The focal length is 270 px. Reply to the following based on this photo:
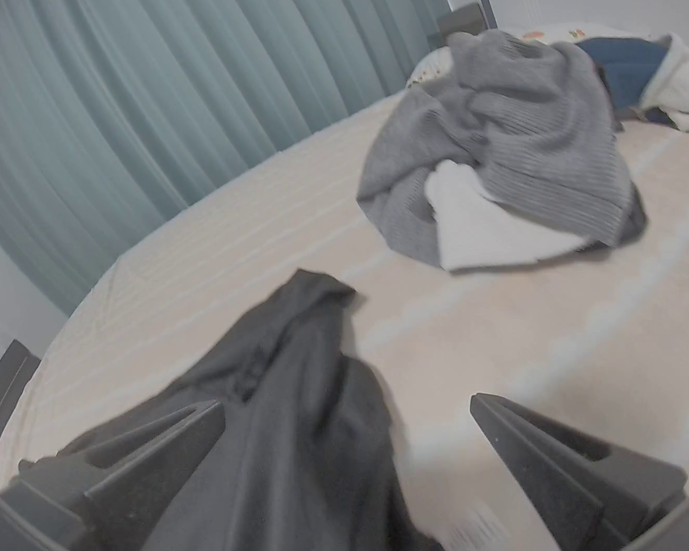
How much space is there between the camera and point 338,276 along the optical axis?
0.795 ft

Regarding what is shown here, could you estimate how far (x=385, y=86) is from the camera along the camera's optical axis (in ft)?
3.833

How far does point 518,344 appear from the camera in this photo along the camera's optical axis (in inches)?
5.16

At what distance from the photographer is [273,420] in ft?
0.434

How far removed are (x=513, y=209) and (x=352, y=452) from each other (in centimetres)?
16.3

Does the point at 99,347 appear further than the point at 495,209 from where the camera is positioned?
Yes

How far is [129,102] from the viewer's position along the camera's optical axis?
0.951 metres

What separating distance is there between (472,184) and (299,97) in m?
1.261

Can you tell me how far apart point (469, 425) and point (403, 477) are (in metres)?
0.040

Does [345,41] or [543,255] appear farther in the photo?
[345,41]

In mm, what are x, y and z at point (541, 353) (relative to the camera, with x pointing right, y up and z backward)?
(104, -42, -122)

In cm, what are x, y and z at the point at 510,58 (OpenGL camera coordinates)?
(11.8, 15.2, -13.9)

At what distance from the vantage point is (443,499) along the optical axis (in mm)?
96

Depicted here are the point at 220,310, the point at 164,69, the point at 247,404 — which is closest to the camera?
the point at 247,404

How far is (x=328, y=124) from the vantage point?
1214mm

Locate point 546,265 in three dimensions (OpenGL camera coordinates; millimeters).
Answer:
(135, 6, -155)

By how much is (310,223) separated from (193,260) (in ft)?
0.876

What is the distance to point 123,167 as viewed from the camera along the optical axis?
112.8 cm

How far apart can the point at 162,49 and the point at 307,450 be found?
1570 mm

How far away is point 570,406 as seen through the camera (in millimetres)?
97

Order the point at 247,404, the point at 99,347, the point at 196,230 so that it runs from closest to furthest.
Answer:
1. the point at 247,404
2. the point at 99,347
3. the point at 196,230

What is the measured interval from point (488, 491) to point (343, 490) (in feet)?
0.209

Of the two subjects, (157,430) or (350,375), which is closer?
(157,430)
